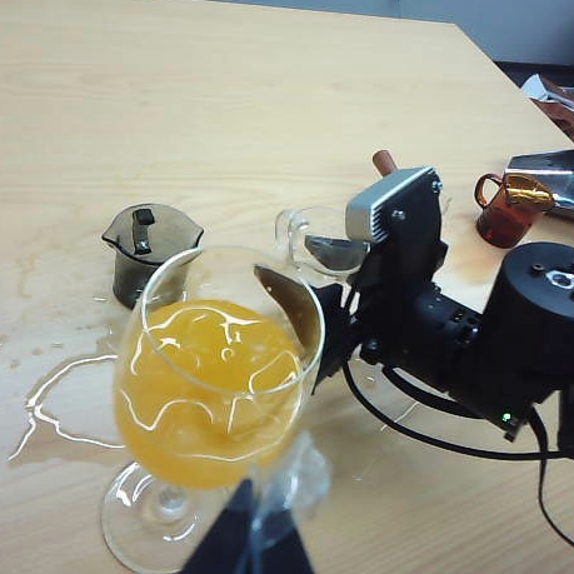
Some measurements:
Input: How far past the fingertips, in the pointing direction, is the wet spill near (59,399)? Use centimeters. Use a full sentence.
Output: Only counting the approach direction, the wet spill near (59,399) is forward of the fingertip plane by 21.2cm.
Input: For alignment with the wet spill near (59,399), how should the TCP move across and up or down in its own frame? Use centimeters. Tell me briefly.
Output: Shift 15.4cm left and 16.5cm down.
